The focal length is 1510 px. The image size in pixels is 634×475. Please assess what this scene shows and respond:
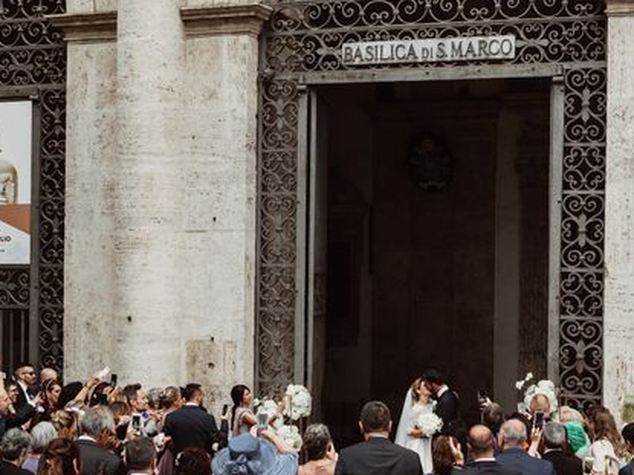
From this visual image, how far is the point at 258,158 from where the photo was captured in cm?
1544

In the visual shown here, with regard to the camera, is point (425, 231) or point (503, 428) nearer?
point (503, 428)

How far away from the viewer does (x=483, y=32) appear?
1462 cm

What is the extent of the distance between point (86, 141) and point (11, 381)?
2.95 m

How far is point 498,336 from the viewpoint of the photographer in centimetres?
2211

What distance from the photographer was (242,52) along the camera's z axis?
15330 mm

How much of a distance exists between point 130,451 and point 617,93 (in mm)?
7186

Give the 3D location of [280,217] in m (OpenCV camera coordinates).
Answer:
(-0.37, -0.20, 15.44)

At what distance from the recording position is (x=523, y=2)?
54.9ft

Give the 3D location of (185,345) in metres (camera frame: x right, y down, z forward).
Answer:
(-1.34, 1.11, 15.36)

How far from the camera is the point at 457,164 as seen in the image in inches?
894

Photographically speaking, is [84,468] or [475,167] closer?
[84,468]

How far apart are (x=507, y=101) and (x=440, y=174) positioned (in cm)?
155

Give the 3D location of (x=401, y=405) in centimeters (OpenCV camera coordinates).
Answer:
(125, 249, 2237)

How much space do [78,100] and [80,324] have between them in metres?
2.37

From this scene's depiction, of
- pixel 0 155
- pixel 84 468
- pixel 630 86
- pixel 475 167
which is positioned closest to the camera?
pixel 84 468

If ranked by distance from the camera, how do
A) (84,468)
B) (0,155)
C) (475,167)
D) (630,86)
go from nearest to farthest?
(84,468) → (630,86) → (0,155) → (475,167)

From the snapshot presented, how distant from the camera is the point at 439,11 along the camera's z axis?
1693 cm

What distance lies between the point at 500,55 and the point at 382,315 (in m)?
9.02

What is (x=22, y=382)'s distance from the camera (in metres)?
14.3

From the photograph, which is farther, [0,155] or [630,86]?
[0,155]

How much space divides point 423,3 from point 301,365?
3864 mm

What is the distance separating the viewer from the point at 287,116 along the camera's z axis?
15.5 m
